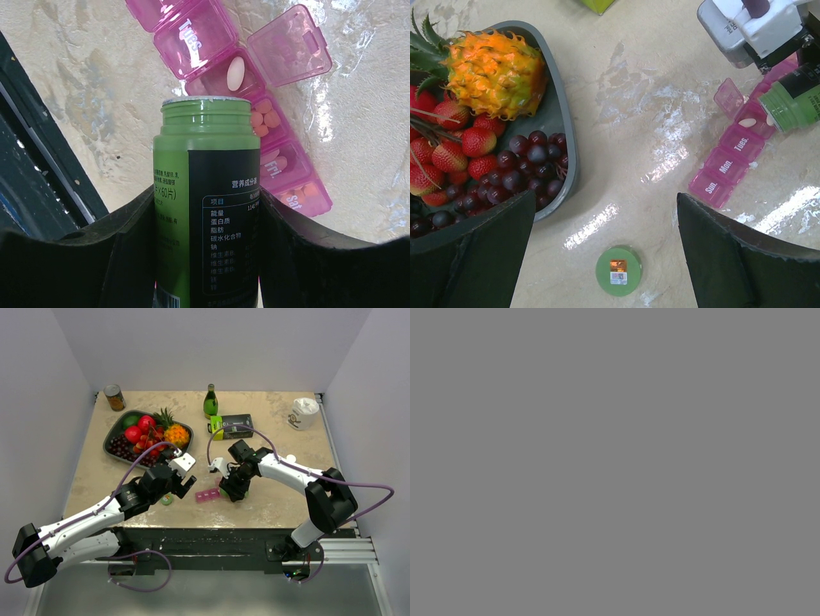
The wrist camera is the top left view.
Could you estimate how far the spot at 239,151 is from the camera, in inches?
3.8 in.
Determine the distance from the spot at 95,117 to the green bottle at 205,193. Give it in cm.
13.1 cm.
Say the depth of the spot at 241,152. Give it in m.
0.098 m.
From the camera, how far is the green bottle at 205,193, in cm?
9.4 cm.
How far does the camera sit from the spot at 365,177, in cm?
16.6 cm.
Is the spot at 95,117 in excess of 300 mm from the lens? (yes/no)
No.
